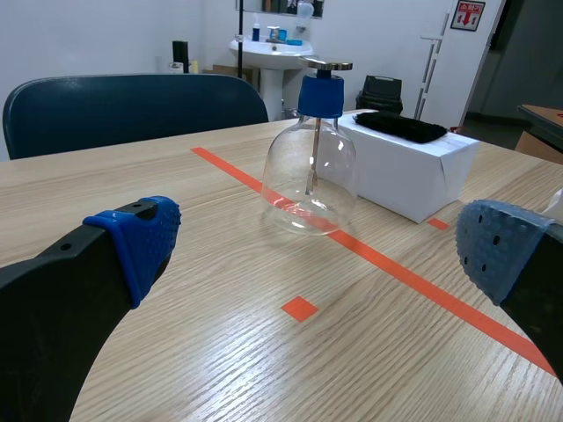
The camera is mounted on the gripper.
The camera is 0.189 metres above the tabletop.
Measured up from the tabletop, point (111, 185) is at 0.000 metres.
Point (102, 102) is 0.033 metres above the tabletop.
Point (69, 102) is 0.036 metres above the tabletop.
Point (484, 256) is 0.136 metres above the tabletop.
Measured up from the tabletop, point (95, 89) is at 0.052 metres.
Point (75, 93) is 0.047 metres above the tabletop.
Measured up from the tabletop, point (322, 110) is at 0.117 metres.
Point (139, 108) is 0.020 metres above the tabletop.
